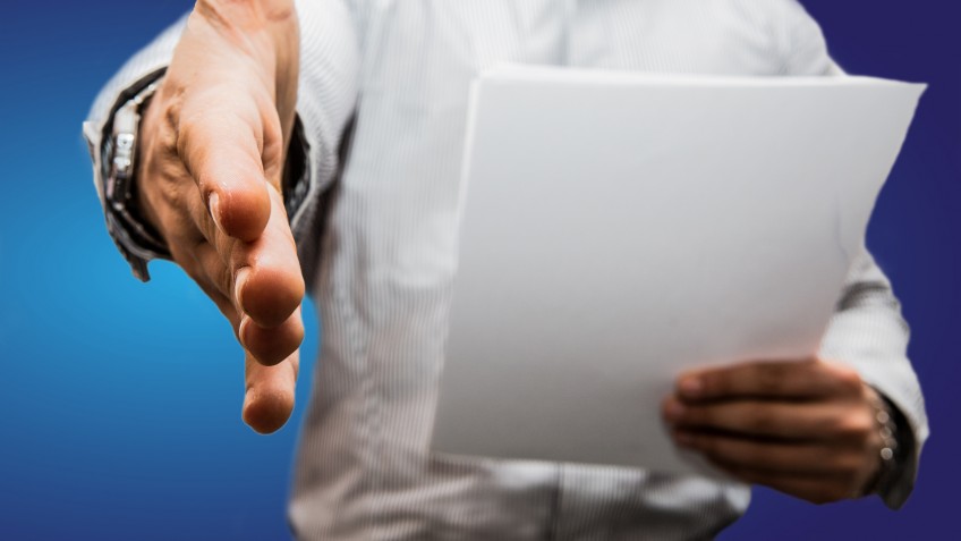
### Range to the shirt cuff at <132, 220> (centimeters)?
50.4 cm

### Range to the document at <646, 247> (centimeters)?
55.3 cm

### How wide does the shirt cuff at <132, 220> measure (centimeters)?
9.2 cm

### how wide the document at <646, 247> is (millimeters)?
210 mm

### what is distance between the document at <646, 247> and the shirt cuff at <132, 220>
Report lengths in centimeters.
23.2 cm

